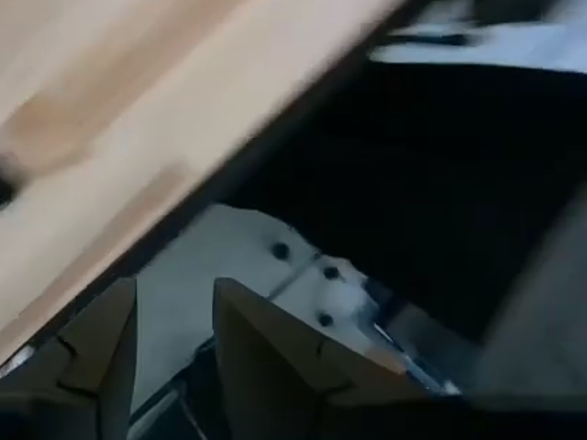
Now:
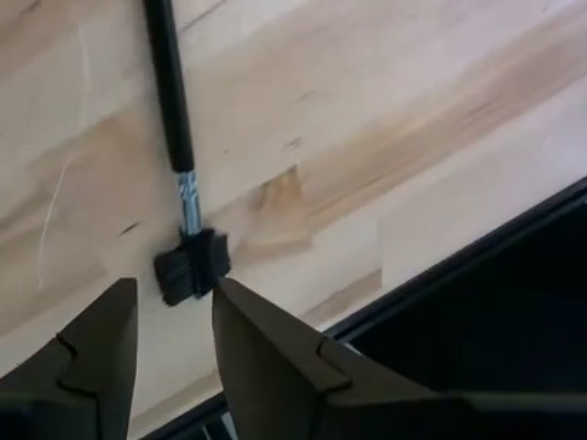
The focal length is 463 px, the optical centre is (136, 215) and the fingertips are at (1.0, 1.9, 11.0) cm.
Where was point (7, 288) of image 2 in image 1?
out of view
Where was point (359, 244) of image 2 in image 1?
[139, 145]
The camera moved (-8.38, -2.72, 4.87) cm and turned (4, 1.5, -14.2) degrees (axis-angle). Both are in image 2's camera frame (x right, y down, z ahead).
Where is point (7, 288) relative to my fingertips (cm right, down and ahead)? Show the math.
In image 1: out of view, so can't triangulate
Depth by eye ≈ 12.5 cm
Right of the camera = (x − centre x) × depth / focal length = (7 − 136) × 12.5 / 463 = -3.5 cm
Down from the camera = (y − centre y) × depth / focal length = (288 − 215) × 12.5 / 463 = 2.0 cm
From the fingertips = (right, down, depth) − fingertips = (-3.5, 2.0, 12.5) − (1.0, 1.9, 11.0) = (-4.5, 0.1, 1.5) cm
Between the fingers? maybe
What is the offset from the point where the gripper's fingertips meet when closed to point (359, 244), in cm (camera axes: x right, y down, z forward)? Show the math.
In image 1: (139, 145)
Lens distortion: small
Without the rotation = (139, 145) rotated by (-4, -1.5, 14.2) degrees = (140, 179)
Disparity in x = 140 − 359 = -219 px
Pixels from centre = 140 − 136 = 4 px
Depth = (focal length × move right − pixels from centre × move ahead) / disparity = (463 × (-8.38) − 4 × 4.87) / (-219) = (-3879.94 − 19.48) / (-219) = -3899.42 / (-219) = 17.8 cm
Right of the camera = (x − centre x) × depth / focal length = (359 − 136) × 17.8 / 463 = 8.6 cm
Down from the camera = (y − centre y) × depth / focal length = (244 − 215) × 17.8 / 463 = 1.1 cm
From the fingertips = (right, down, depth) − fingertips = (8.6, 1.1, 17.8) − (1.0, 1.9, 11.0) = (7.6, -0.8, 6.8) cm
Between the fingers? no
